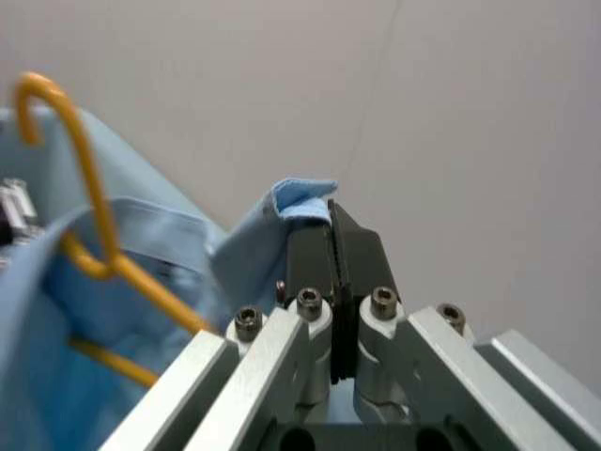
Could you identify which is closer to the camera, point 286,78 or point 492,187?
point 492,187

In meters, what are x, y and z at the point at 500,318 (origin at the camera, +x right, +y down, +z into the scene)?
(0.336, 0.114, 0.499)

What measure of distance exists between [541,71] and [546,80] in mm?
13

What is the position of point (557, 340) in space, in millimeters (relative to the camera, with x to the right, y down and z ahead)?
(395, 129, 456)

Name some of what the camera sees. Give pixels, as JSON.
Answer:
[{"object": "hanger", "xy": [100, 200]}]

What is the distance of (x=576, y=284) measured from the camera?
1.467 feet

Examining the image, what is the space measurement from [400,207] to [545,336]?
0.273m

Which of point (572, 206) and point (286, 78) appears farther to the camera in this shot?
point (286, 78)

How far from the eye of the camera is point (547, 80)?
47.6 centimetres

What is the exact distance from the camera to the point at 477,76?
53.1 cm

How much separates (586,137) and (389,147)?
0.973 feet

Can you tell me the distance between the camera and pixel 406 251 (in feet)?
1.934

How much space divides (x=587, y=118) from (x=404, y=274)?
0.325 metres

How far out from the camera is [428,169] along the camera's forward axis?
1.873 feet

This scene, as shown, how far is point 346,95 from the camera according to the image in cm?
67.3

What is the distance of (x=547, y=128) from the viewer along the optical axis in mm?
472

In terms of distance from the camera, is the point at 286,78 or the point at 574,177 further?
the point at 286,78

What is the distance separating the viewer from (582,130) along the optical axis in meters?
0.450
